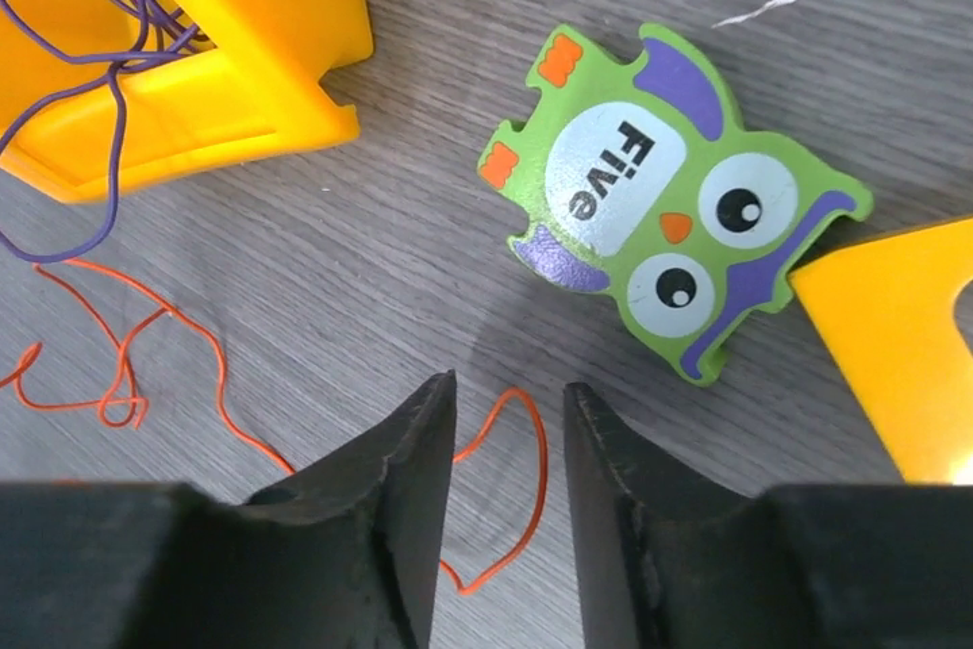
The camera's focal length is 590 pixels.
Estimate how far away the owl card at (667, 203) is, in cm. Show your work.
Actual span ≈ 6.4 cm
Edges: (540, 99), (787, 301)
Span in the image = √((787 − 540)² + (301 − 99)²) = 319 px
Distance = focal length × actual span ÷ span in the image = 590 × 6.4 ÷ 319 = 11.8 cm
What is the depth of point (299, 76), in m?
0.121
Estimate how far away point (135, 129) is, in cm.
14.5
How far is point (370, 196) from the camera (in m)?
0.168
